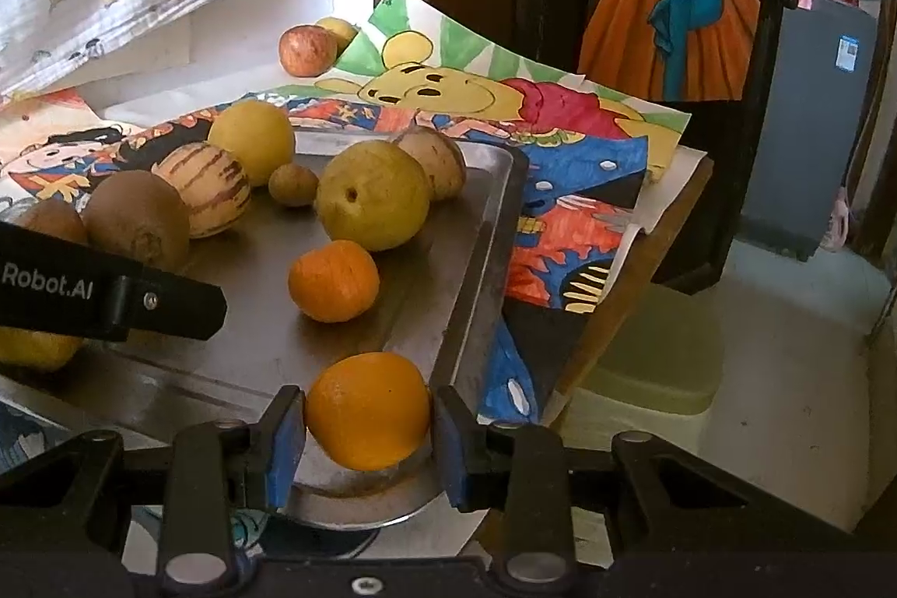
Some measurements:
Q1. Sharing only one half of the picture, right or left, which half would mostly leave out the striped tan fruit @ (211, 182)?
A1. right

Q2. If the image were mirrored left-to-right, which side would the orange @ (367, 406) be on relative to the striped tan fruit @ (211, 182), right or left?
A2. left

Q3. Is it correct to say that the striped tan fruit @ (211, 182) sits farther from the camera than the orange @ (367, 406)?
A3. yes

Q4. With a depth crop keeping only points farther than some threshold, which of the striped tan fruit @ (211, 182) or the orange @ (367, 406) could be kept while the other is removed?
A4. the striped tan fruit

